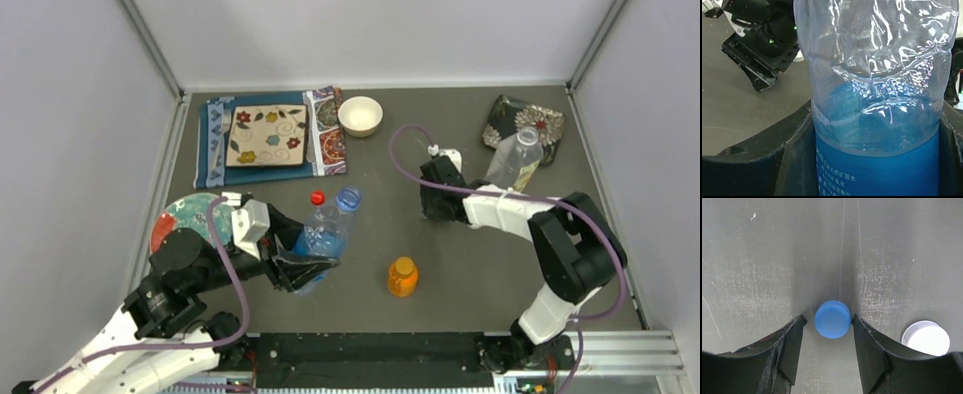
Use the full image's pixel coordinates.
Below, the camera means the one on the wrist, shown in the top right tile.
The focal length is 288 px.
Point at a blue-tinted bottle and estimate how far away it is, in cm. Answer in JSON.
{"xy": [875, 30], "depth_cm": 9.0}
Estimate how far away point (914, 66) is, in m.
0.09
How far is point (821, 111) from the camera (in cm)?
9.6
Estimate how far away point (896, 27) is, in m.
0.09
